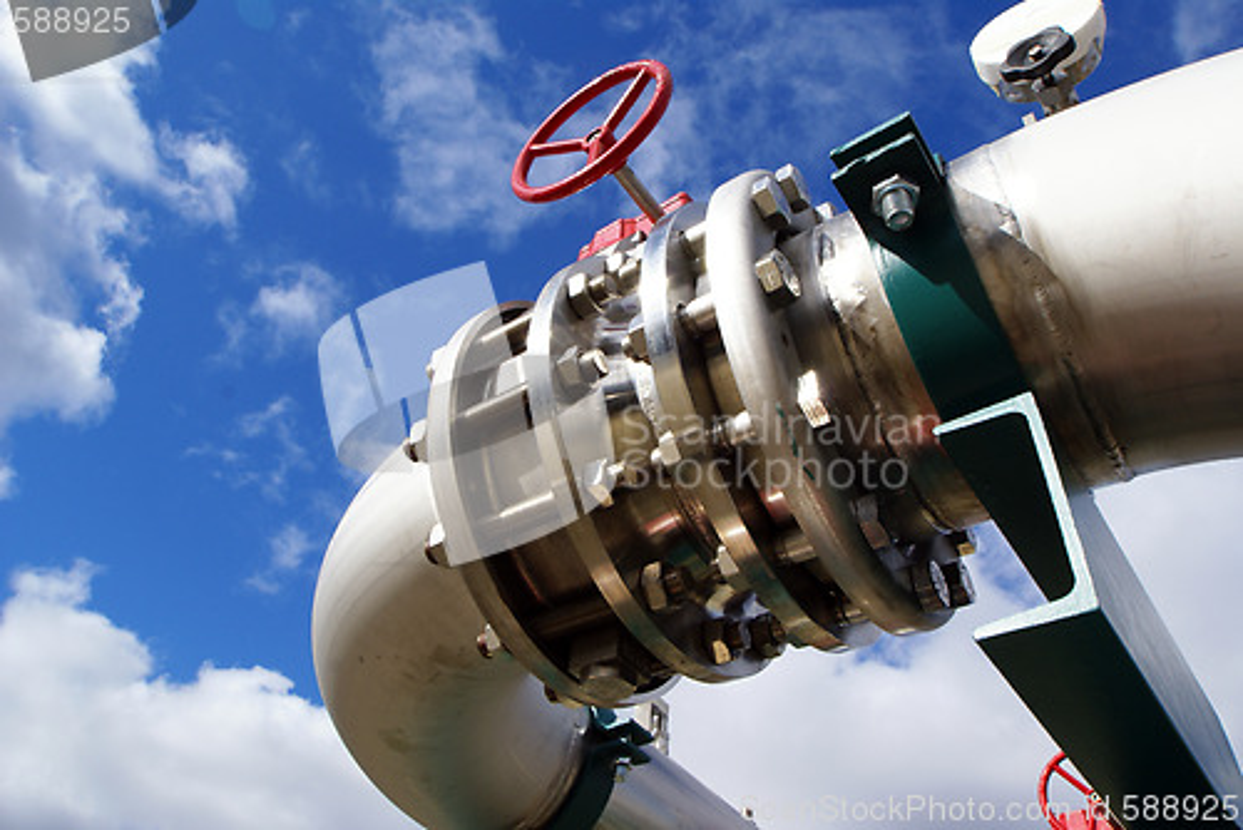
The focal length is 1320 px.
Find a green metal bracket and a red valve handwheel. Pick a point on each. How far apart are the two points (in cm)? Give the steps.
Green metal bracket: pixel (931, 272), depth: about 109.2 cm
Red valve handwheel: pixel (597, 137), depth: about 141.5 cm
Offset across the image: about 33.4 cm
Depth offset = 141.5 - 109.2 = 32.3 cm
Distance = sqrt(offset across the image^2 + depth offset^2) = sqrt(33.4^2 + 32.3^2) = 46.5 cm
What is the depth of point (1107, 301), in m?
1.035
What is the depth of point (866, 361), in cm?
115.2
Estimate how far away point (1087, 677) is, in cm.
91.0
